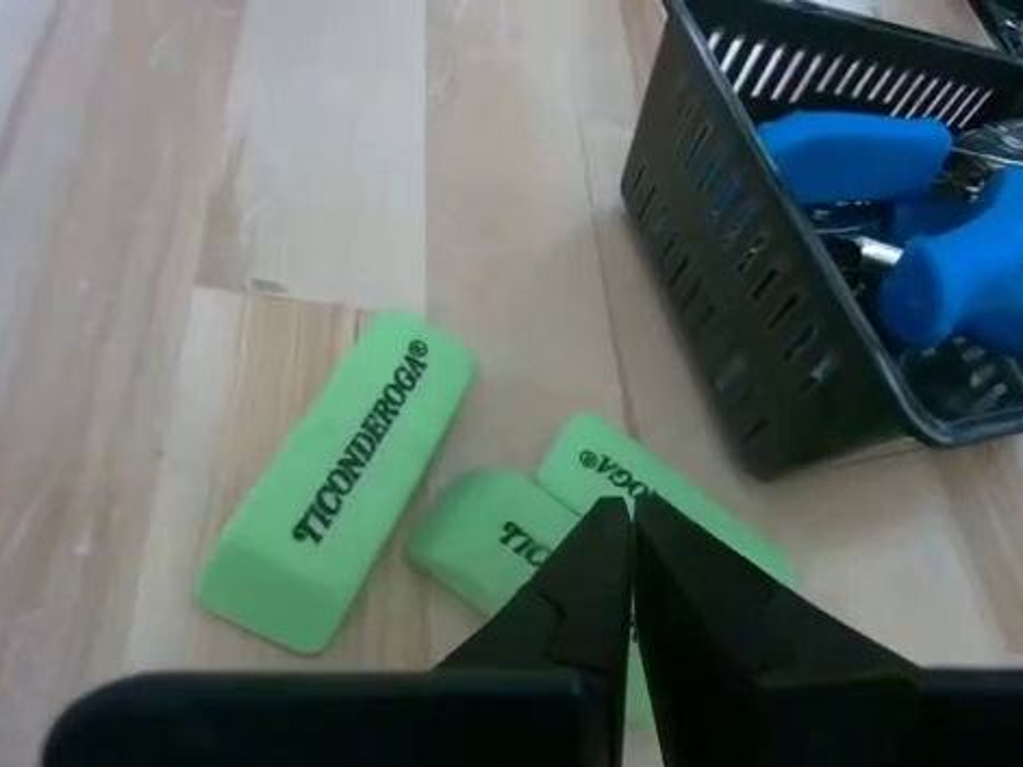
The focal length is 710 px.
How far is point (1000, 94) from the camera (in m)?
0.215
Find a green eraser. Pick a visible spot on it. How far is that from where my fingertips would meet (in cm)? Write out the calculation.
Where the fingertips would meet: pixel (636, 521), depth: about 11.0 cm
Green eraser: pixel (318, 511), depth: about 10.9 cm
Ahead = object depth - fingertip depth = 10.9 - 11.0 = -0.1 cm
Right of the fingertips: about -5.0 cm
Down from the fingertips: about -0.1 cm
Straight-line distance = sqrt(ahead^2 + right^2 + down^2) = sqrt((-0.1)^2 + (-5.0)^2 + (-0.1)^2) = 5.0 cm
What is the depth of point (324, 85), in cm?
16.7
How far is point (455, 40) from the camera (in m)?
0.196
